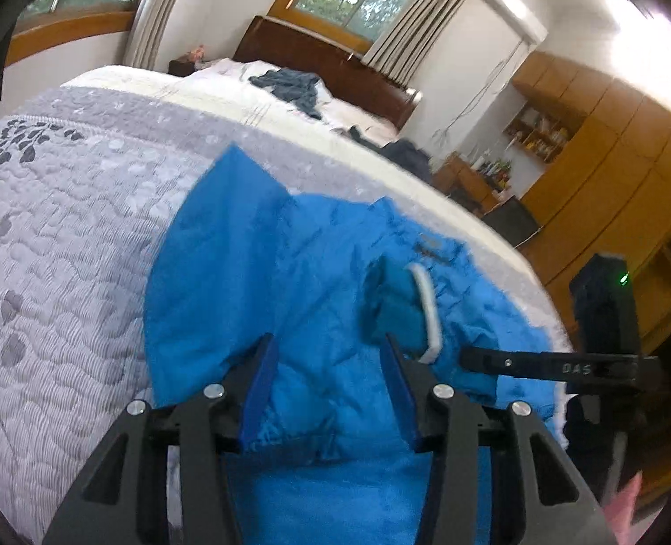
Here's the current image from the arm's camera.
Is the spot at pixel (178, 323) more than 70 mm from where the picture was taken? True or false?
true
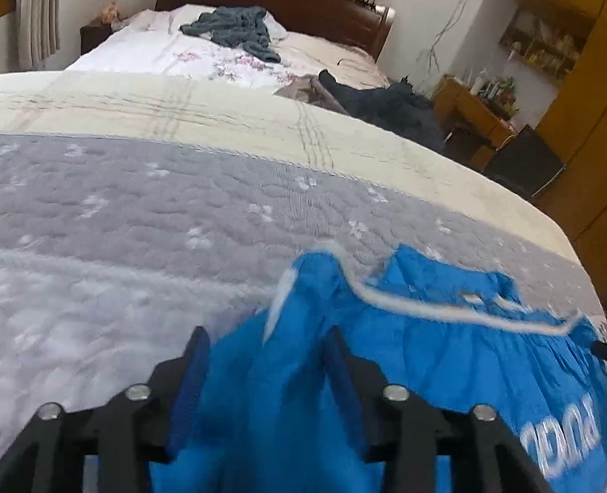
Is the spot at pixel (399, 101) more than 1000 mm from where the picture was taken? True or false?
false
